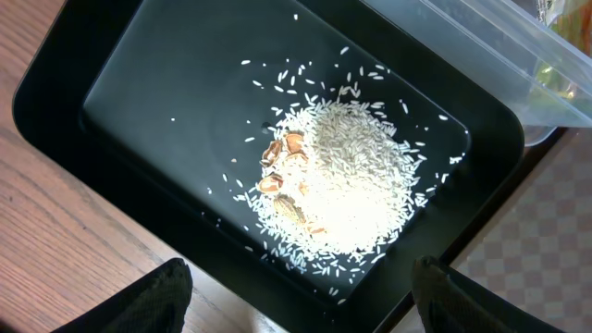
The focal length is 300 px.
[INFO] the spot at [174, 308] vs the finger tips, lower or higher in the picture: lower
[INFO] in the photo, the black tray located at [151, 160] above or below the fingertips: above
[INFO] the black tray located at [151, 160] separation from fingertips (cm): 17.5
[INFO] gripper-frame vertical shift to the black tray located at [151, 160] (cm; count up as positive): -2.2
